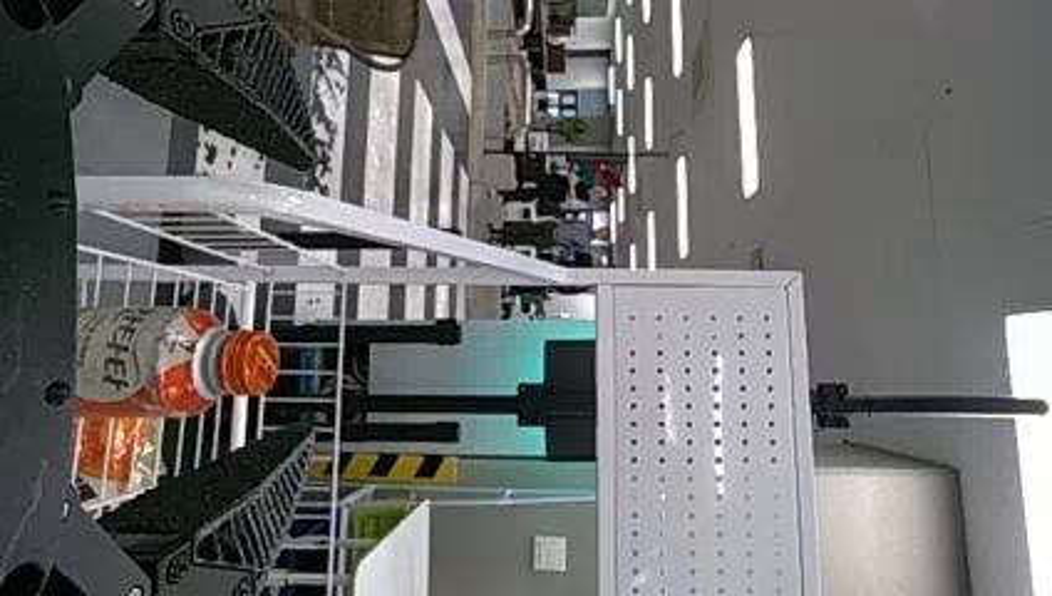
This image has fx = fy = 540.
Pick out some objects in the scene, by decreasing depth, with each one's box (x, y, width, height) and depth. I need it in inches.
1. white wall switch: [533, 536, 35, 35]; 80.3 in
2. white wire basket: [77, 176, 739, 420]; 18.8 in
3. orange snack package: [77, 417, 87, 77]; 18.8 in
4. white perforated metal panel: [600, 288, 216, 308]; 18.8 in
5. orange capped bottle: [77, 308, 201, 109]; 11.2 in

